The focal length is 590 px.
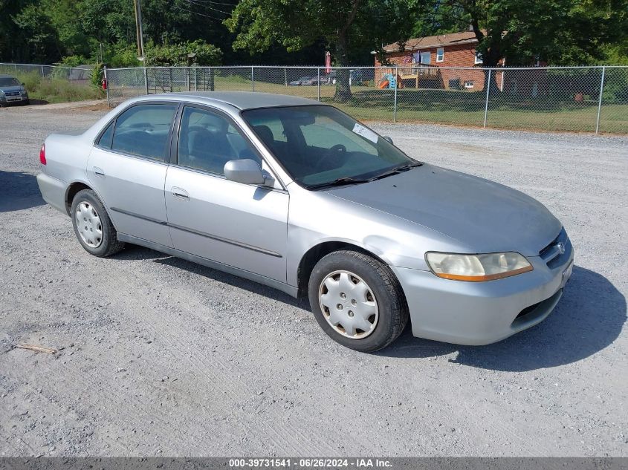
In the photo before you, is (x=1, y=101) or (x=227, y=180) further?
(x=1, y=101)

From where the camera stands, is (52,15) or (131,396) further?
(52,15)

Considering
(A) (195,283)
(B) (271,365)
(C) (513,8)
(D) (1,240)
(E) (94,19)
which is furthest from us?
(E) (94,19)

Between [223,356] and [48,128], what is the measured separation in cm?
1688

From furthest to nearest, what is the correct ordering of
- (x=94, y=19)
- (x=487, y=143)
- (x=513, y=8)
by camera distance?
(x=94, y=19)
(x=513, y=8)
(x=487, y=143)

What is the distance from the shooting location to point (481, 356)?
152 inches

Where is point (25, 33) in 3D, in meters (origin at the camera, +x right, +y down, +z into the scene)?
(-24.86, -17.36, 50.66)

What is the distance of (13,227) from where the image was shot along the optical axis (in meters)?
6.82

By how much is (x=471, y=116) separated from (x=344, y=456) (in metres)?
19.6

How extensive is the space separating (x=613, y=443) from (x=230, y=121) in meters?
3.32

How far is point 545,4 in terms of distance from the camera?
83.7 feet

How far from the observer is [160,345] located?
13.2ft

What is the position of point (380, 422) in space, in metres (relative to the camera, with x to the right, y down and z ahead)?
(0.36, 1.02, 3.18)

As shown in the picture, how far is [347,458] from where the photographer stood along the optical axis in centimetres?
290

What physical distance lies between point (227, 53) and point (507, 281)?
62.8 m

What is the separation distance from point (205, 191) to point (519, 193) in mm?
2490

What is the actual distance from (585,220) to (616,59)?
35.0 metres

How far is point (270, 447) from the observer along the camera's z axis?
9.81 feet

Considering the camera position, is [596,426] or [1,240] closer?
[596,426]

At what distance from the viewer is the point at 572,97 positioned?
875 inches

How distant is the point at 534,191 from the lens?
863 cm

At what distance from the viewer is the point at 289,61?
2628 inches

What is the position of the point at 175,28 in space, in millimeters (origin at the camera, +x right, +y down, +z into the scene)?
(-13488, -20160, 57344)
